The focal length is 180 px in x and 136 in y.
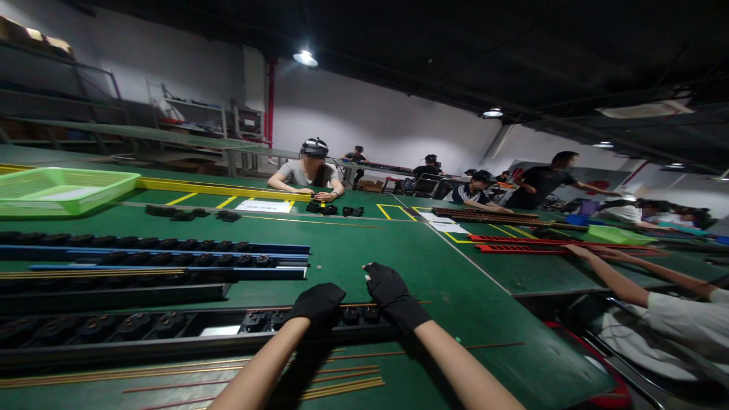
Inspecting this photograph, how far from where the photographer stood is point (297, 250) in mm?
578

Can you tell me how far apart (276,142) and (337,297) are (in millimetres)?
7335

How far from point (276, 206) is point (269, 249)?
0.475 m

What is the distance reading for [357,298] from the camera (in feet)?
1.491

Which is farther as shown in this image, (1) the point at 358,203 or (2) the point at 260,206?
(1) the point at 358,203

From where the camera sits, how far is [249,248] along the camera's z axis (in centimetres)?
52.0

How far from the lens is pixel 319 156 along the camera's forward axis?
4.505ft

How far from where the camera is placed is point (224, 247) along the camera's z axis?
0.503 metres

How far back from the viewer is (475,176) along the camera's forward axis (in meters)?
1.990

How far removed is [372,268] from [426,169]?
3603mm

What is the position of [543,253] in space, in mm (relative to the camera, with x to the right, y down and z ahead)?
(953, 358, 970)

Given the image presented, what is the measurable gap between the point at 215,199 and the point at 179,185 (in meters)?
0.472

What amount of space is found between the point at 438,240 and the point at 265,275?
2.426 ft

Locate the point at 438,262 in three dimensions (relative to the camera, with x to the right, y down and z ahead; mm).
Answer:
(269, 299, 681)

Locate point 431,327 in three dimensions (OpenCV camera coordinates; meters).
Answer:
(0.109, 0.284, 0.307)

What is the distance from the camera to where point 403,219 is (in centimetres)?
107.8

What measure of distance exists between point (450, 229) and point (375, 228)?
0.477 m

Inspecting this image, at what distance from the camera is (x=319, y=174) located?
1493 mm

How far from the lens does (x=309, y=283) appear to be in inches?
18.97
